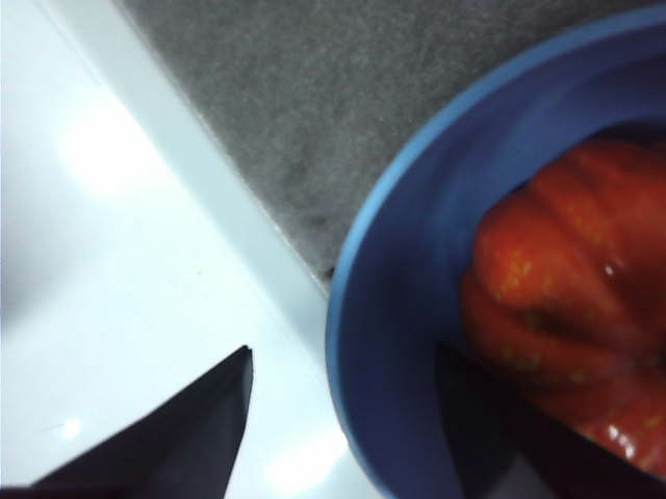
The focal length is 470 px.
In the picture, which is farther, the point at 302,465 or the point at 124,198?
the point at 302,465

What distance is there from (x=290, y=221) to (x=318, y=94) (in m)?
0.041

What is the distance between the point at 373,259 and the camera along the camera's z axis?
0.350ft

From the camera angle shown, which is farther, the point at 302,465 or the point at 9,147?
the point at 302,465

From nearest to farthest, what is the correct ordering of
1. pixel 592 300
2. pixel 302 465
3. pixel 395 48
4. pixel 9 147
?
pixel 592 300 < pixel 395 48 < pixel 9 147 < pixel 302 465

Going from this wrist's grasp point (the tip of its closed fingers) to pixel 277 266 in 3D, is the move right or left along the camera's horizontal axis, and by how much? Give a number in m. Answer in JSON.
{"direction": "left", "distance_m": 0.023}

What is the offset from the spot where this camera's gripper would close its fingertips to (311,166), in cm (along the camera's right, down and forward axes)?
(-1.0, -5.5, 2.3)

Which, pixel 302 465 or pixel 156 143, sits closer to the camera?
pixel 156 143

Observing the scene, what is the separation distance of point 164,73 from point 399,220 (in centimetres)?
8.9

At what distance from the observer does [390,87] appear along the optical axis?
136 millimetres

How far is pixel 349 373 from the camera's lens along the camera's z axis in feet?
0.354

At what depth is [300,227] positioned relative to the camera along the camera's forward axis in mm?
154

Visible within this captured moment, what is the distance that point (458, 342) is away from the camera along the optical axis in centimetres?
12.8

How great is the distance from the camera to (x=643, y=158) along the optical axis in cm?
10.0

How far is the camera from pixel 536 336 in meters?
0.103

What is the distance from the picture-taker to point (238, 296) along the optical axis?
0.165 metres

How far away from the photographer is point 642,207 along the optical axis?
9.5 cm

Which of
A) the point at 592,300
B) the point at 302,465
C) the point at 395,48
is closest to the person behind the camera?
the point at 592,300

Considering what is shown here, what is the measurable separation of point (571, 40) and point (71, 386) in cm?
20.3

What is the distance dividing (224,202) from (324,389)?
0.077 m

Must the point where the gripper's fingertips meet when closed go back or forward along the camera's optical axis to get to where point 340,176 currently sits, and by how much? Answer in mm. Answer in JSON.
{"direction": "forward", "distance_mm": 23}

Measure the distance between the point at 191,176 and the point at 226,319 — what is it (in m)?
0.052

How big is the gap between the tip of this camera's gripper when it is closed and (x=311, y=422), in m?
0.068

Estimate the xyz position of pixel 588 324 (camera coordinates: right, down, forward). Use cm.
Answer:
(5.2, 1.6, 9.9)

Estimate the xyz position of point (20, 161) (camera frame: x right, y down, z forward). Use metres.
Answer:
(-0.107, -0.029, 0.157)

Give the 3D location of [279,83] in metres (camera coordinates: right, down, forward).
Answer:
(-0.018, -0.049, 0.140)
